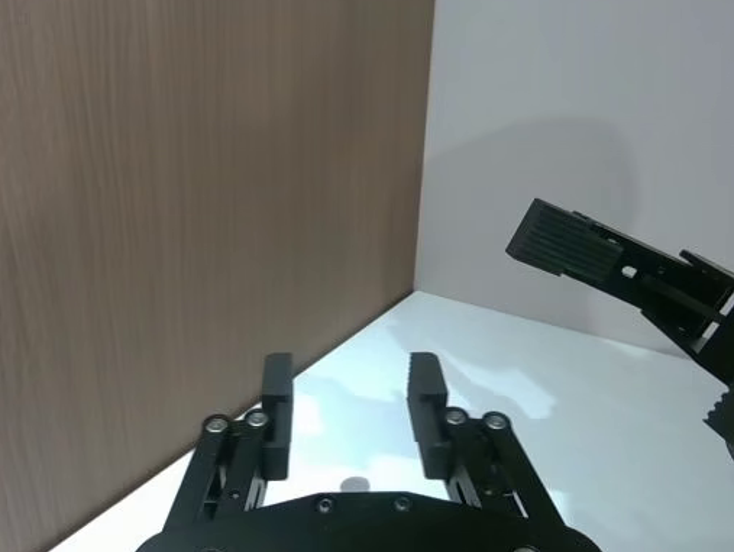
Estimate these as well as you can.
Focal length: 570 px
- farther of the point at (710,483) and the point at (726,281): The point at (710,483)
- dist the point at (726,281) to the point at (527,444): 38.5 cm
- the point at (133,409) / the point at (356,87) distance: 37.0 cm
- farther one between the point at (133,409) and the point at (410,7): The point at (410,7)
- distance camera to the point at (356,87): 57.5 cm
